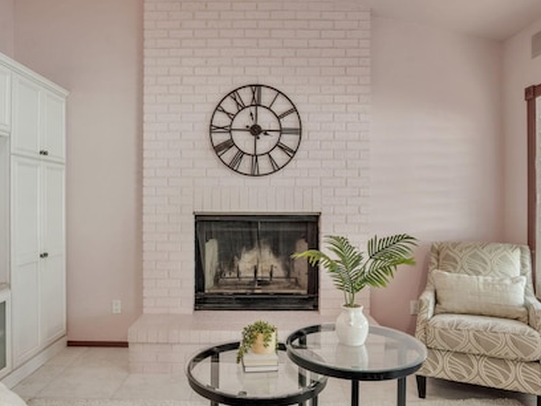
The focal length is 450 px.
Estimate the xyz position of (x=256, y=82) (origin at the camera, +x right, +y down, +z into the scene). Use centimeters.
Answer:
(-12, -98, 366)

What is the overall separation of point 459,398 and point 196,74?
2977 millimetres

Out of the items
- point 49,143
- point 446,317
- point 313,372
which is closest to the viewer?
point 313,372

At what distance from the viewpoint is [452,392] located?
298 centimetres

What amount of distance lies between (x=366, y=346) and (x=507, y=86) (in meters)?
2.68

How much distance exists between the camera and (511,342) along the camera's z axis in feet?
8.76

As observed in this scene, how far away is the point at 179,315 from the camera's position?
3605 millimetres

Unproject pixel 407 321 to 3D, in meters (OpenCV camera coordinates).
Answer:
(1.16, 1.01, 3.89)

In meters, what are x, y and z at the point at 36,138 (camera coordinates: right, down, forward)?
(-1.72, -0.47, 3.24)

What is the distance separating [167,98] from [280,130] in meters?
0.95

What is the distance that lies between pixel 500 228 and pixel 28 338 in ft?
12.4

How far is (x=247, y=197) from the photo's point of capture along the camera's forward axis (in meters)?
3.67

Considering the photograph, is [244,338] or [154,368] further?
[154,368]

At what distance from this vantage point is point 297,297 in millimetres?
3772

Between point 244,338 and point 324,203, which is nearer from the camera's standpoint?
point 244,338

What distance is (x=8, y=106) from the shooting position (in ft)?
9.47

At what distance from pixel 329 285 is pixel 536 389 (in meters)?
1.54

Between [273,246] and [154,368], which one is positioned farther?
[273,246]

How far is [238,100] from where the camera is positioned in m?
3.64

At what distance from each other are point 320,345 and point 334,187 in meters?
1.65

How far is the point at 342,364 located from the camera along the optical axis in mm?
2048

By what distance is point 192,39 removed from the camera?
3.63 meters

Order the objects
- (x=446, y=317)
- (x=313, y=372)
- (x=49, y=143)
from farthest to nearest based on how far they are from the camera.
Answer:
(x=49, y=143) > (x=446, y=317) > (x=313, y=372)
